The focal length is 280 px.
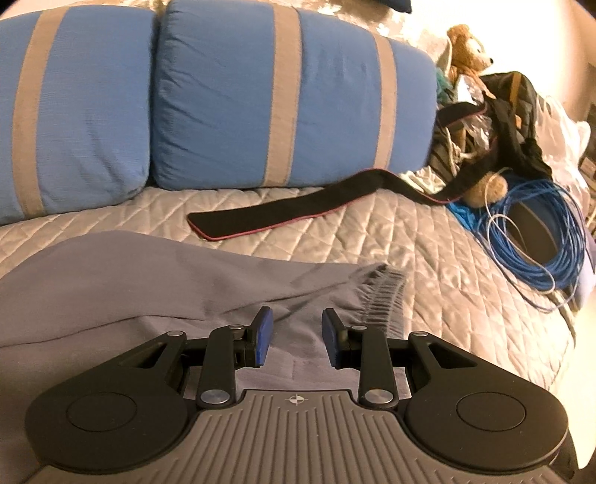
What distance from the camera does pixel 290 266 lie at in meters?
0.320

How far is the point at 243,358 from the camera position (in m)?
0.093

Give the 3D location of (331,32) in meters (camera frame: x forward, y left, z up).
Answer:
(0.365, -0.061, 0.376)

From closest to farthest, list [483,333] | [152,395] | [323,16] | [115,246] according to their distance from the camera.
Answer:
[152,395] → [115,246] → [483,333] → [323,16]

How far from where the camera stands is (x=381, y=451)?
0.139 ft

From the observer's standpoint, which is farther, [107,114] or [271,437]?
[107,114]

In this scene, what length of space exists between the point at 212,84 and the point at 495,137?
2.119ft

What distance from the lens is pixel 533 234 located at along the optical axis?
496mm

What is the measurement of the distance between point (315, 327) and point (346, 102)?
37.4cm

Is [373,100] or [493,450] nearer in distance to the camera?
[493,450]

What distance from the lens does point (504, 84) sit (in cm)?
71.7

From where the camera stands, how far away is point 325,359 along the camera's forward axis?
8.78 inches

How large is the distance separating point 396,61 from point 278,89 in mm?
277

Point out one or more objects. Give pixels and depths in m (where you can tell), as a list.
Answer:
- blue cable coil (536, 238)
- quilted bedspread (428, 238): 0.444 m
- teddy bear (469, 48): 0.612 m
- grey knit garment (149, 283): 0.231 m
- black strap (298, 212): 0.417 m
- dark bag (518, 101)

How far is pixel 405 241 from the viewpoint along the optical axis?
42.5cm

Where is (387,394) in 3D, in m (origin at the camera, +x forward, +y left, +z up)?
(0.060, -0.023, -0.036)

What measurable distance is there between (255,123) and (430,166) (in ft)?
1.461

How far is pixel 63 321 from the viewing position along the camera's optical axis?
171 mm
